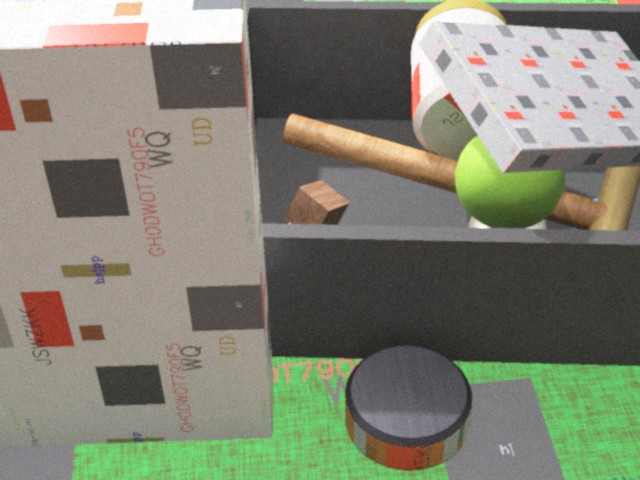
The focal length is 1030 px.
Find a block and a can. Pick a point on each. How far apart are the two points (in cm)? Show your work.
Block: at (316, 205), depth ~ 74.0 cm
Can: at (407, 407), depth ~ 67.7 cm
Difference across the image ~ 14.7 cm
Depth difference = 74.0 - 67.7 = 6.3 cm
Distance = sqrt(difference across the image**2 + depth difference**2) = sqrt(14.7**2 + 6.3**2) = 16.0 cm
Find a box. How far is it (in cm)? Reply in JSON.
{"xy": [542, 93], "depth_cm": 71.4}
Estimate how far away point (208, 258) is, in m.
0.585
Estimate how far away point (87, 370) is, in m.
0.649
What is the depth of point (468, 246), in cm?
67.2
